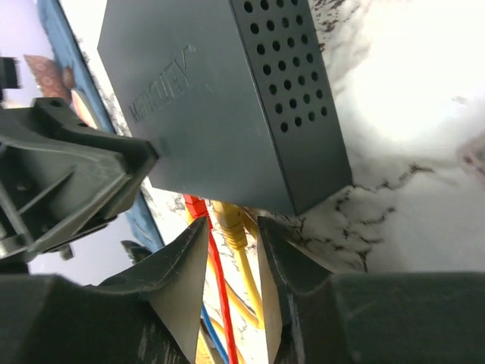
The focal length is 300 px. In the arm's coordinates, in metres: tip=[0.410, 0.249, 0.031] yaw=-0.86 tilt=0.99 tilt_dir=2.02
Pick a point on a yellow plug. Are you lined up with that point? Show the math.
Yellow plug: at (230, 231)
Going straight down, the gripper lands at: (232, 222)
Error right in the picture ≈ 0.002 m
Error up in the picture ≈ -0.003 m
Picture right, in the arm's axes = (cos(yaw), sin(yaw)) = (cos(-0.86), sin(-0.86)) = (0.652, -0.758)
Picture up, in the arm's axes = (-sin(yaw), cos(yaw)) = (0.758, 0.652)
Move = error right × picture right + error up × picture up = 0.002 × (0.652, -0.758) + (-0.003) × (0.758, 0.652) = (-0.001, -0.003) m
Goal = tip + move = (0.410, 0.249) + (-0.001, -0.003) = (0.409, 0.246) m
Length of the move = √((-0.001)² + (-0.003)²) = 0.003 m
Lined up (within 0.02 m)? 0.003 < 0.02, so yes
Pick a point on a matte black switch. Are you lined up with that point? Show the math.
Matte black switch: at (212, 98)
Going straight down, the gripper lands at: (232, 222)
Error right in the picture ≈ 0.013 m, ignoring height (the point only appears left of the landing spot because of the viewpoint)
Error up in the picture ≈ 0.072 m
Picture right, in the arm's axes = (cos(yaw), sin(yaw)) = (cos(-0.86), sin(-0.86)) = (0.652, -0.758)
Picture up, in the arm's axes = (-sin(yaw), cos(yaw)) = (0.758, 0.652)
Move = error right × picture right + error up × picture up = 0.013 × (0.652, -0.758) + 0.072 × (0.758, 0.652) = (0.063, 0.037) m
Goal = tip + move = (0.410, 0.249) + (0.063, 0.037) = (0.473, 0.286) m
Length of the move = √(0.063² + 0.037²) = 0.073 m
Lined up (within 0.02 m)? 0.073 ≥ 0.02, so no
